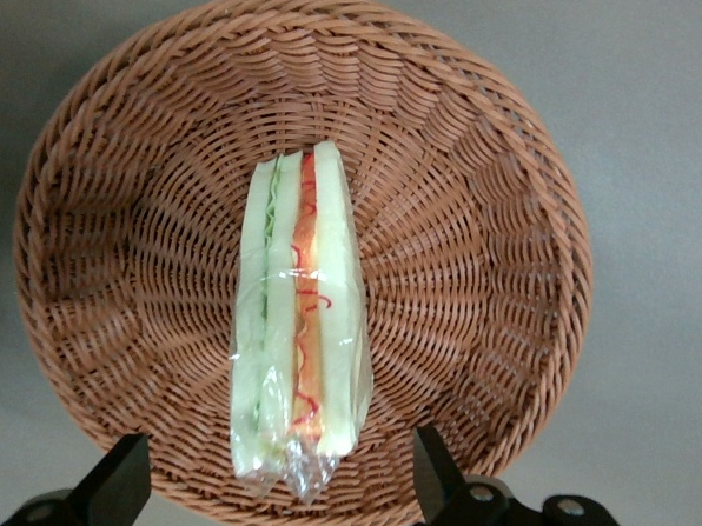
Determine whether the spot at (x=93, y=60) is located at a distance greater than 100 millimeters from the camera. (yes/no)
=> yes
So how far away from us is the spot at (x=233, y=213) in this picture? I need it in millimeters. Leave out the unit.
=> 261
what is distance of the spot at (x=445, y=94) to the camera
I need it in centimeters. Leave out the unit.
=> 20.8
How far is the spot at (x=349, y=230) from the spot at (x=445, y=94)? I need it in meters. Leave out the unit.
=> 0.075
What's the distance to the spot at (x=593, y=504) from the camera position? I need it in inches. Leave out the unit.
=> 3.8
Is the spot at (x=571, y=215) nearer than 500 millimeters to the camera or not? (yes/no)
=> yes
